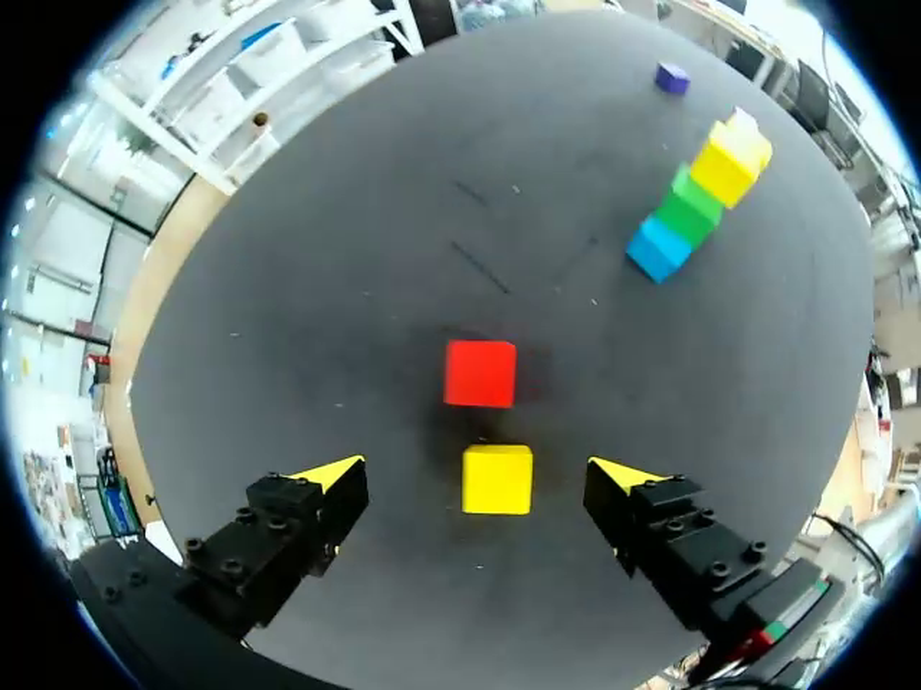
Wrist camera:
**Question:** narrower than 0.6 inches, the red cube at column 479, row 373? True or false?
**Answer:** False.

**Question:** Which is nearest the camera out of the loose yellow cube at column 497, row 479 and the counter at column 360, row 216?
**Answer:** The loose yellow cube.

